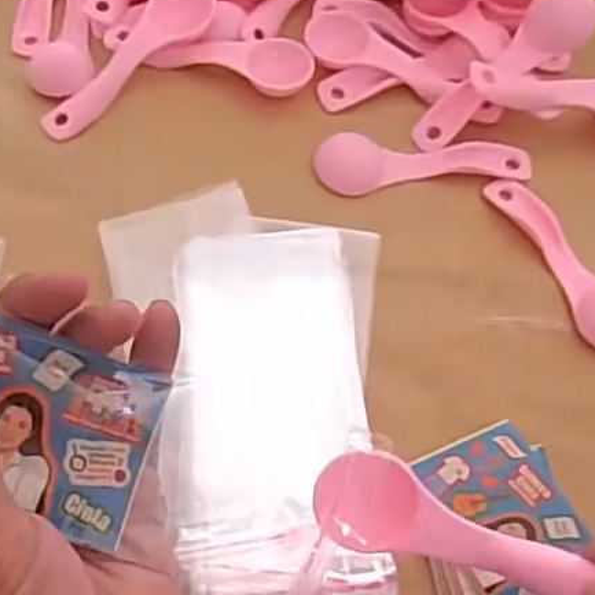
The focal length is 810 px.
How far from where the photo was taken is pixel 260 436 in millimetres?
345

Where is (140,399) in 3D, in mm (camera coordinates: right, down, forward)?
(-51, 34, 256)

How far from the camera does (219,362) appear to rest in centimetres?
36.0

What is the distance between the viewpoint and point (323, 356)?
367mm

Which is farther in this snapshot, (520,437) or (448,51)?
(448,51)

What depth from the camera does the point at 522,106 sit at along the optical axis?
0.448 metres

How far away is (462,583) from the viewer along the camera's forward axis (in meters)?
0.329

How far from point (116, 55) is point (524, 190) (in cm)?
22.7

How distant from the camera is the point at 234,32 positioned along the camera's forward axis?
465 millimetres

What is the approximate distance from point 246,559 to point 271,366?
0.090 metres

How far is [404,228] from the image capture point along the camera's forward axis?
42.7 cm

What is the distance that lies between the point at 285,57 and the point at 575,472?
0.862ft

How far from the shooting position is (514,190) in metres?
0.443

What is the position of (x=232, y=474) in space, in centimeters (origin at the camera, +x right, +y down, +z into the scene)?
(-2.8, 7.7, 33.4)

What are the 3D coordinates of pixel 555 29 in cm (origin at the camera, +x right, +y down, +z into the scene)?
(13.5, -13.6, 46.7)

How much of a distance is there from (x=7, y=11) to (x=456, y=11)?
0.253 metres

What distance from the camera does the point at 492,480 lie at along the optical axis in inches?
14.06

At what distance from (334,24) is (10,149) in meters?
0.189

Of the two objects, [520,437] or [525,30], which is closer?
[520,437]

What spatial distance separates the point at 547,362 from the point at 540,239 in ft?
0.218
